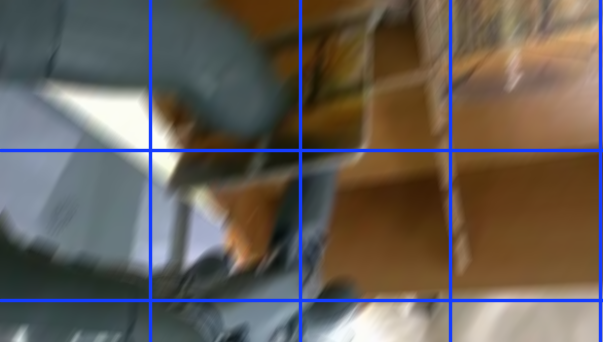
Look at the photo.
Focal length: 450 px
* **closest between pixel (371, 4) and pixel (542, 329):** pixel (371, 4)
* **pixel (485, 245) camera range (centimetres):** 21
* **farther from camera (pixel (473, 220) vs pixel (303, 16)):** pixel (473, 220)
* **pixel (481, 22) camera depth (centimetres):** 18
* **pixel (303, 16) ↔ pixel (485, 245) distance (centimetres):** 14
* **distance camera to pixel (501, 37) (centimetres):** 18
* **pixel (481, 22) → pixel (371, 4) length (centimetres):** 7
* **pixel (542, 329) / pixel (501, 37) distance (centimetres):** 75
